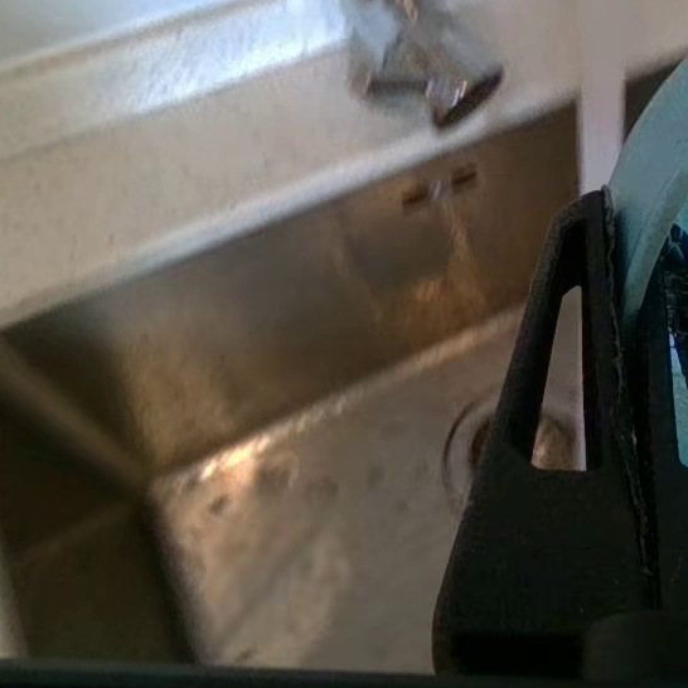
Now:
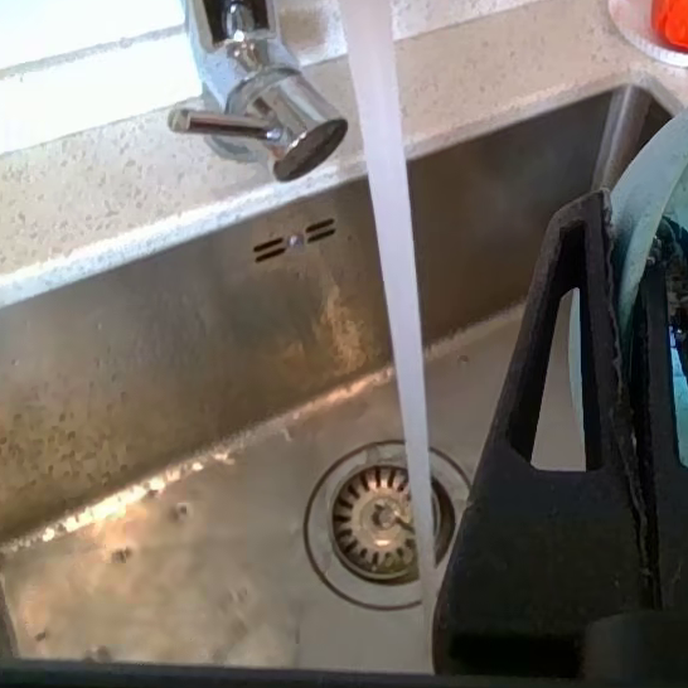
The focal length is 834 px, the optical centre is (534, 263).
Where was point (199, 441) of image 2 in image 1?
[341, 383]
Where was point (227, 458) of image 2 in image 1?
[366, 399]
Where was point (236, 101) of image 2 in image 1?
[394, 54]
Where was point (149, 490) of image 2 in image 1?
[295, 430]
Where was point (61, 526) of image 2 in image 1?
[218, 461]
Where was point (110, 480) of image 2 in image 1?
[260, 420]
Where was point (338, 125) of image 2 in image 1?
[494, 73]
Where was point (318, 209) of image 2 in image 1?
[462, 159]
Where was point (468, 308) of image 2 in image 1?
hidden
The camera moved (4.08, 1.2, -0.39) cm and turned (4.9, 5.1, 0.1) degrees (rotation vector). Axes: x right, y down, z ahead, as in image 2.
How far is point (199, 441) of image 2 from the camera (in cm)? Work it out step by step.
Same point in image 1: (341, 383)
Lens distortion: small
Without the rotation = (341, 383) rotated by (-4.9, -5.1, -0.1) degrees = (257, 461)
Parallax in x = 257 - 199 = 58 px
Pixels from centre = 257 - 534 = -277 px
Depth = (focal length × move right - pixels from centre × move ahead) / parallax = (834 × 4.08 - (-277) × (-0.39)) / 58 = (3402.72 - 108.03) / 58 = 3294.69 / 58 = 56.8 cm
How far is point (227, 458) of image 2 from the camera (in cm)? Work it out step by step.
Same point in image 1: (366, 399)
Lens distortion: small
Without the rotation = (366, 399) rotated by (-4.9, -5.1, -0.1) degrees = (284, 478)
Parallax in x = 284 - 227 = 57 px
Pixels from centre = 284 - 534 = -250 px
Depth = (focal length × move right - pixels from centre × move ahead) / parallax = (834 × 4.08 - (-250) × (-0.39)) / 57 = (3402.72 - 97.5) / 57 = 3305.22 / 57 = 58.0 cm
